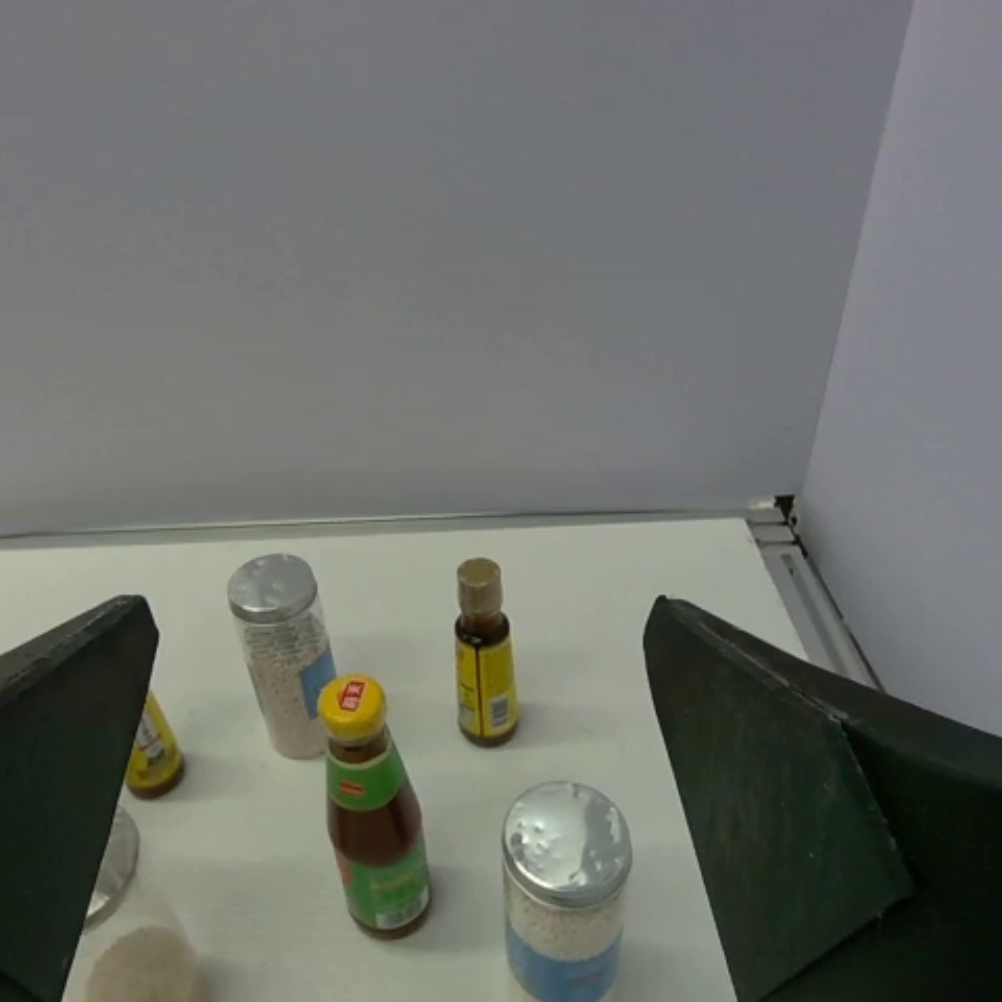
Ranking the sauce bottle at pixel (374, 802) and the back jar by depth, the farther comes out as the back jar.
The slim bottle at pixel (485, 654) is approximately 3.7 cm in width.
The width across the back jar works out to 5.6 cm.
